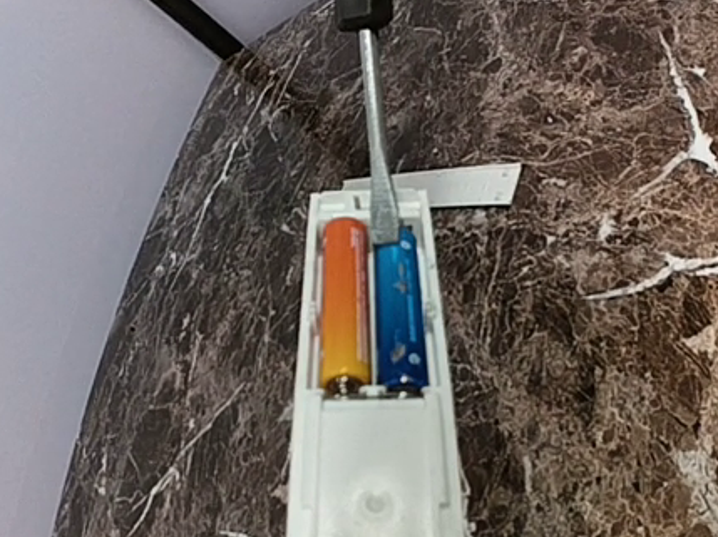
[INFO] the spot at (211, 209) camera distance: 56.9 centimeters
[INFO] lens-to-spot at (253, 310) distance: 43.2 centimeters
[INFO] depth reading for the spot at (335, 397): 10.1 centimeters
[INFO] the spot at (178, 173) camera depth: 69.0 centimeters
[INFO] depth at the spot at (462, 134): 37.5 centimeters
[INFO] lens-to-spot at (424, 311) distance: 11.5 centimeters
[INFO] measured depth of the spot at (208, 206): 57.7 centimeters
